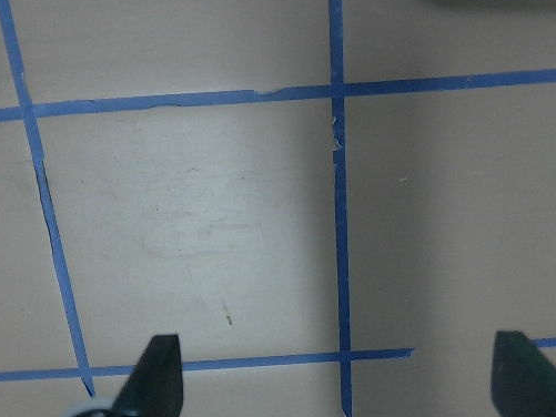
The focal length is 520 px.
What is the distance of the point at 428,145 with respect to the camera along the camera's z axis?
0.414 m

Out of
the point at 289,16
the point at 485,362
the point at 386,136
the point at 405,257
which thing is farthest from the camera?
the point at 485,362

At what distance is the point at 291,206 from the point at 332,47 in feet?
0.425

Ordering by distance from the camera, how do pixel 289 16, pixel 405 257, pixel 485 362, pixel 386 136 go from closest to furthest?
pixel 289 16 → pixel 386 136 → pixel 405 257 → pixel 485 362

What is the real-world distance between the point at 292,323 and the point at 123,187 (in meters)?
0.186

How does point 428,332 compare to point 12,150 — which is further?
point 428,332

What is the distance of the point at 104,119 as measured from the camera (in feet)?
1.352

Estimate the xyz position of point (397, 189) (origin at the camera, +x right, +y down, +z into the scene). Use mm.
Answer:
(99, -16, 424)

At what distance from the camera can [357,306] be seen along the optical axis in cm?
45.6

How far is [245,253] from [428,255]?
0.157 m

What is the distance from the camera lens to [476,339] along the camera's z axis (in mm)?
465

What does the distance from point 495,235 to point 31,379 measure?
17.24 inches

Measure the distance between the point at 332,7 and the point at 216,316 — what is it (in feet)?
0.896

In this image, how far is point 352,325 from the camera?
0.462m

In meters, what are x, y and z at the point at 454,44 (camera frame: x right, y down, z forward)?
(0.134, -0.124, 0.391)

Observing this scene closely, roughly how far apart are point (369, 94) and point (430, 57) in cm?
5.3

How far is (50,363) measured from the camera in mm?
479

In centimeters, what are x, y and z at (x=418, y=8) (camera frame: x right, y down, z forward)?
(10.4, -14.8, 38.4)

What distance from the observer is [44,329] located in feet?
1.537

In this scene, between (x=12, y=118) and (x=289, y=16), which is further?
(x=12, y=118)

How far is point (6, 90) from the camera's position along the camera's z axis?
0.407m

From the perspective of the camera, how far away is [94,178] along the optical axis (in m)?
0.426
